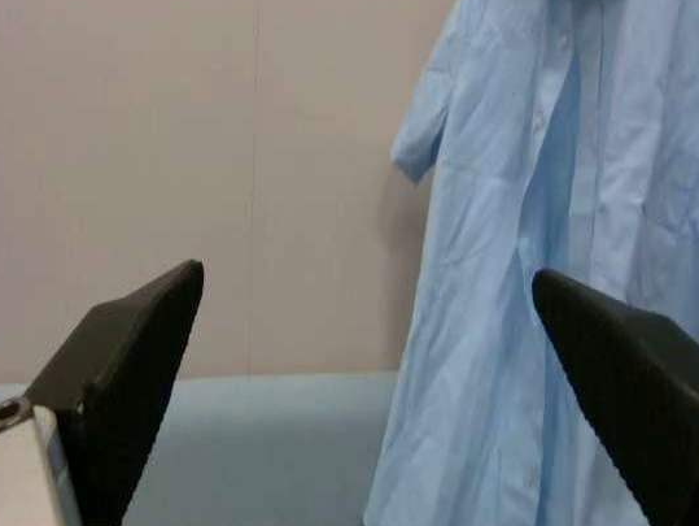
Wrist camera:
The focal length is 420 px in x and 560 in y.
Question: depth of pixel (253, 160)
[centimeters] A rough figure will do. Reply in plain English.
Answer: The z-distance from the camera to pixel (253, 160) is 68 cm.

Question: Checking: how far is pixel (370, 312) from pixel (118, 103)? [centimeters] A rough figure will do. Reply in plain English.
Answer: The estimated distance from pixel (118, 103) to pixel (370, 312) is 47 cm.

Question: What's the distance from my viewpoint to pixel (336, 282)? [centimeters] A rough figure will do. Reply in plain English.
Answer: From where the picture was taken, pixel (336, 282) is about 74 cm away.

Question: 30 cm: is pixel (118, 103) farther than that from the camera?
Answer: yes

